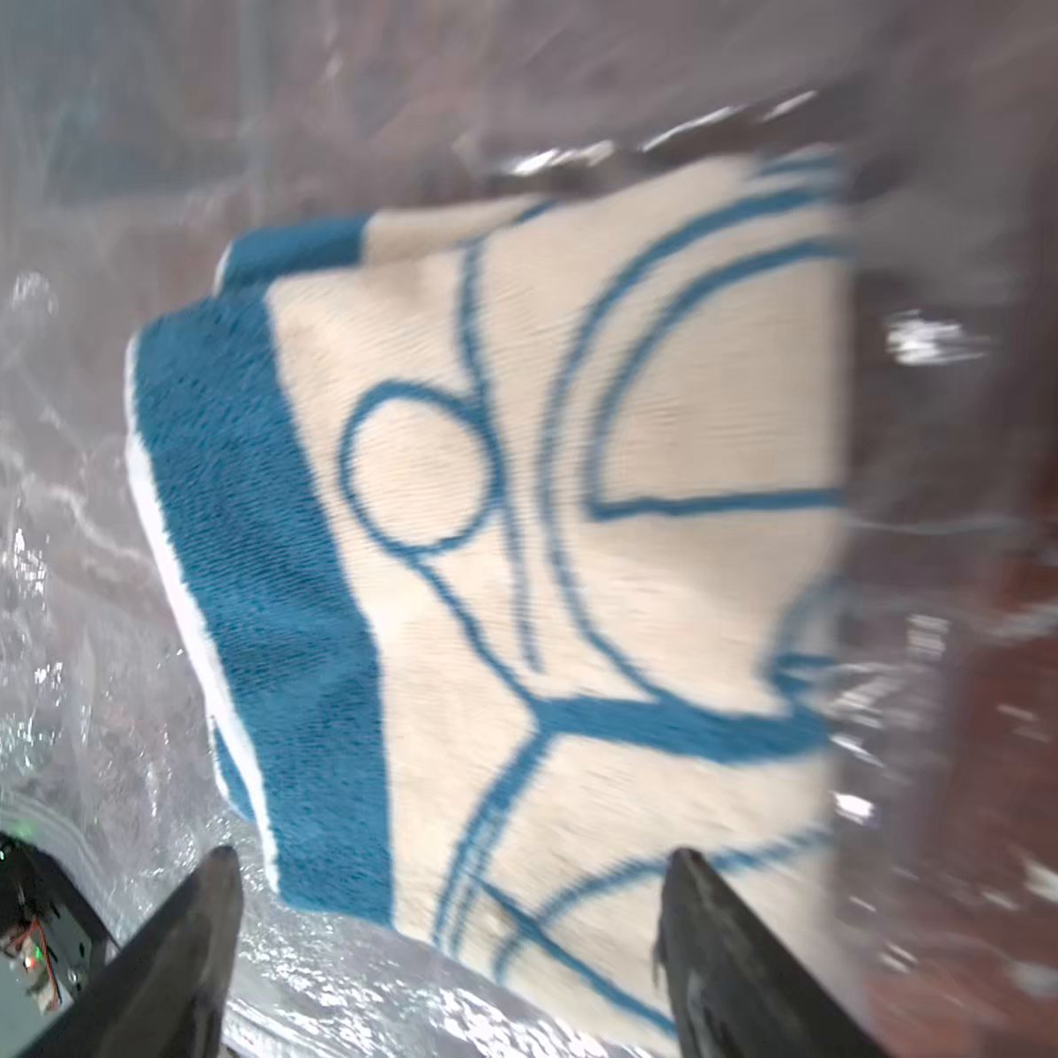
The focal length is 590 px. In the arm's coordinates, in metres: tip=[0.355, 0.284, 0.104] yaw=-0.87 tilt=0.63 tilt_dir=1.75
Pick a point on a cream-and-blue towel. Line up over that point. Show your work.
Cream-and-blue towel: at (488, 446)
Where the gripper would land: (595, 712)
Gap right in the image ≈ -0.028 m
Gap up in the image ≈ 0.061 m
Image right, in the arm's axes = (cos(yaw), sin(yaw)) = (cos(-0.87), sin(-0.87)) = (0.645, -0.764)
Image up, in the arm's axes = (-sin(yaw), cos(yaw)) = (0.764, 0.645)
Move = gap right × image right + gap up × image up = -0.028 × (0.645, -0.764) + 0.061 × (0.764, 0.645) = (0.029, 0.061) m
New position = tip + move = (0.355, 0.284) + (0.029, 0.061) = (0.384, 0.345) m
Distance to move = √(0.029² + 0.061²) = 0.068 m
Lined up already (within 0.02 m)? 0.068 ≥ 0.02, so no
